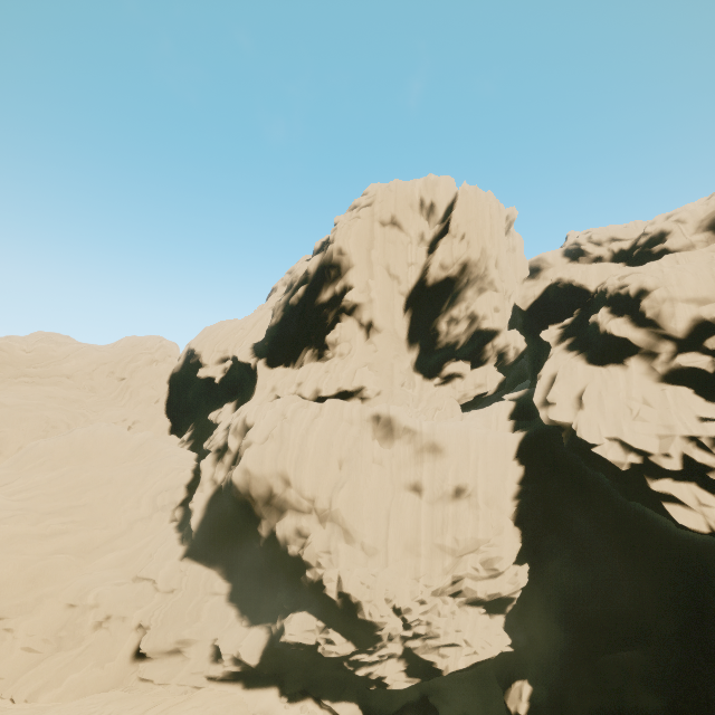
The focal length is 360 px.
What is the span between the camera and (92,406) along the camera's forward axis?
41844 millimetres

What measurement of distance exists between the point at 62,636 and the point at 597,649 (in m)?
29.4

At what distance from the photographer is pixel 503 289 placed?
35.5 m

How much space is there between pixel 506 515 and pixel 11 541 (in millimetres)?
30952

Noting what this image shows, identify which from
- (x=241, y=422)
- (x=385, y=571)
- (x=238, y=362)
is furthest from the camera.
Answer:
(x=238, y=362)

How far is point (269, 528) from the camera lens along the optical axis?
22.6 meters

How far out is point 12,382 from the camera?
1492 inches

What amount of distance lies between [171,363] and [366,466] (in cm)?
3910

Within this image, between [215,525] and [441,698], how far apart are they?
17.9 meters

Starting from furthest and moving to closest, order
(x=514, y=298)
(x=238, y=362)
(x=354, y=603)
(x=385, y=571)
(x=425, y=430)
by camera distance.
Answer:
(x=514, y=298) > (x=238, y=362) > (x=425, y=430) > (x=385, y=571) > (x=354, y=603)

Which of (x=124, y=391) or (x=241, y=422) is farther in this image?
(x=124, y=391)

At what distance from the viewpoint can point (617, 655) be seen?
17.6m

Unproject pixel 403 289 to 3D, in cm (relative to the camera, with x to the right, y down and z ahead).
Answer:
(395, -575, 3044)

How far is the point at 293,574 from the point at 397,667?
7.66m

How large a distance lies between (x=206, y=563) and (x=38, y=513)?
12373 millimetres

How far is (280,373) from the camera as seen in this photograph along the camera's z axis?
3062 centimetres

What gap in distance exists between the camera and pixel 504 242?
35.4 m

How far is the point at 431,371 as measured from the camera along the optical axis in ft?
120

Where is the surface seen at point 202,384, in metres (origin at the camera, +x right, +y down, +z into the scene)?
(-18.38, 3.25, 42.47)

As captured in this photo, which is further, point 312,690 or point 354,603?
point 312,690

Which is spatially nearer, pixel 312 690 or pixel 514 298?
pixel 312 690

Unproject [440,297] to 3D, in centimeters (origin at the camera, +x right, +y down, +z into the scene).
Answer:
(728, -523, 3128)

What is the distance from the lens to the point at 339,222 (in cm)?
3103
